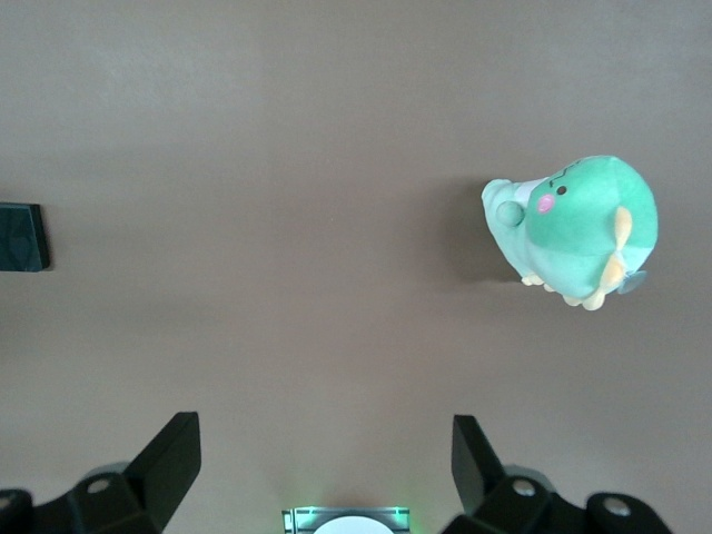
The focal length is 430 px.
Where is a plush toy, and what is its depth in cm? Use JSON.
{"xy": [576, 228], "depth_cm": 35.1}
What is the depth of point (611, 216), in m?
0.339
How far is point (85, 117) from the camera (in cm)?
48.9
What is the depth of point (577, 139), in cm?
49.4
